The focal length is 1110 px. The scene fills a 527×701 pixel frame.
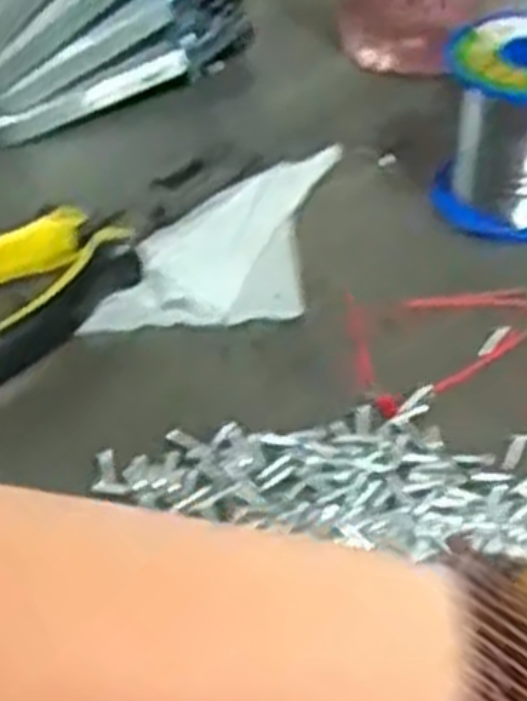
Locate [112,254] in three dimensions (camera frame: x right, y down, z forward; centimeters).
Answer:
(-5.9, -3.6, 43.7)

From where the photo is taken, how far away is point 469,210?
483 millimetres

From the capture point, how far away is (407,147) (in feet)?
1.693

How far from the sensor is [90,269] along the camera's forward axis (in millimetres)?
430

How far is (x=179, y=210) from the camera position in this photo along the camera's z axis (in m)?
0.484

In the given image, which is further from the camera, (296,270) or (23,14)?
(23,14)

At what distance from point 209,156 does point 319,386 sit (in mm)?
158

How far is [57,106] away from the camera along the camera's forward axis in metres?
0.535

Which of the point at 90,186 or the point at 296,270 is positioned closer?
the point at 296,270

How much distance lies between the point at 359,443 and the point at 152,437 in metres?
0.070

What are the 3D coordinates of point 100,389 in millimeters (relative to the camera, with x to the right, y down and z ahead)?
(-59, 14, 399)

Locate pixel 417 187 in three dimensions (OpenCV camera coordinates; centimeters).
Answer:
(6.4, -6.7, 48.6)

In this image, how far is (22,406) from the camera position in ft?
1.326

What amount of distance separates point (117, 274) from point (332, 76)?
0.202 m

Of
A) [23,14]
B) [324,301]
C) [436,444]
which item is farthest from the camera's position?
[23,14]

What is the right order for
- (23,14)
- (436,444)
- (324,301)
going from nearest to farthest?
(436,444)
(324,301)
(23,14)

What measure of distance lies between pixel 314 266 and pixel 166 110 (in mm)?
146

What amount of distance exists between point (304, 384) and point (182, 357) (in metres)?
0.046

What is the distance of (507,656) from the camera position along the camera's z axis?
205 millimetres

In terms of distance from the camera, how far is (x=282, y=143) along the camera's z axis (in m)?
0.536

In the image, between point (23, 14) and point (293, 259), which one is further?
point (23, 14)

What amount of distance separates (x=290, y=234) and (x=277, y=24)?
0.199 metres

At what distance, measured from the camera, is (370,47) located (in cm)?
61.2
